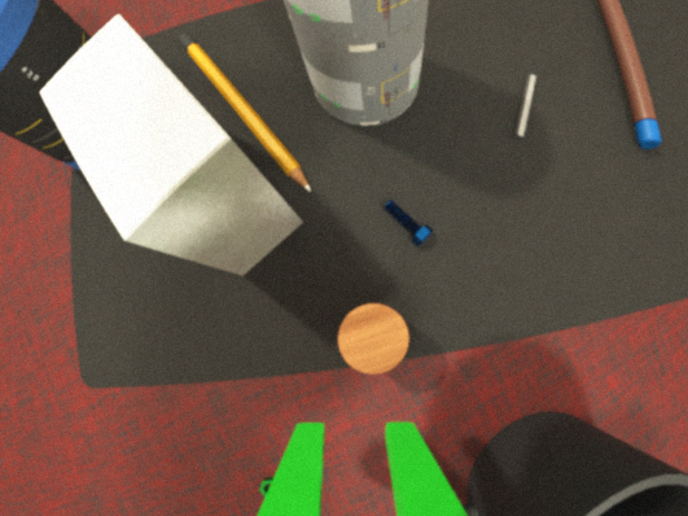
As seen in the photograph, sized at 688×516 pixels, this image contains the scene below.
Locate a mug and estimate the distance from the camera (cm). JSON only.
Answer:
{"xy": [572, 485], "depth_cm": 10.1}

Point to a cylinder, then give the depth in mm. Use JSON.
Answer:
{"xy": [373, 339], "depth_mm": 144}

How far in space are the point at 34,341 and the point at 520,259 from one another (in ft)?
0.897

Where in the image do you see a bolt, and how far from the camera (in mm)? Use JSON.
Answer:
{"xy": [408, 223], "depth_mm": 186}

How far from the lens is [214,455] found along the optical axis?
0.186 metres

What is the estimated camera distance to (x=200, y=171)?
101mm

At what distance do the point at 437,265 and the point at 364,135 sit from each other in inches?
2.81

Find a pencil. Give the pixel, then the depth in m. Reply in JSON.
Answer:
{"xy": [245, 110], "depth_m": 0.200}

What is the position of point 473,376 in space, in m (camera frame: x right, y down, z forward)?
(0.059, 0.053, 0.181)

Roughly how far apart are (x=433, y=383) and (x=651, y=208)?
0.147 meters

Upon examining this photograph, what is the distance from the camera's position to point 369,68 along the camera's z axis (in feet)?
0.479

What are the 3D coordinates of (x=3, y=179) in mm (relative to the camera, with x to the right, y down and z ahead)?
(-235, -56, 222)

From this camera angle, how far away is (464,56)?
20.1cm

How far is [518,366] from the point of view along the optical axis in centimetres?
17.9

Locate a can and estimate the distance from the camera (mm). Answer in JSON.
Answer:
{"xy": [358, 27], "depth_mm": 122}

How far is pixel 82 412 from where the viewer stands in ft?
0.640

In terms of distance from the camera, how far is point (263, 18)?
21.6 cm

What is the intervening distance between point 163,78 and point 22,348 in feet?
0.682

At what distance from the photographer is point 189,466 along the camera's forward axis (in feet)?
0.611

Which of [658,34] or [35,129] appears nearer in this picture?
[35,129]

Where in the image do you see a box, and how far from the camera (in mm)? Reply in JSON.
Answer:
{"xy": [162, 157], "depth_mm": 100}
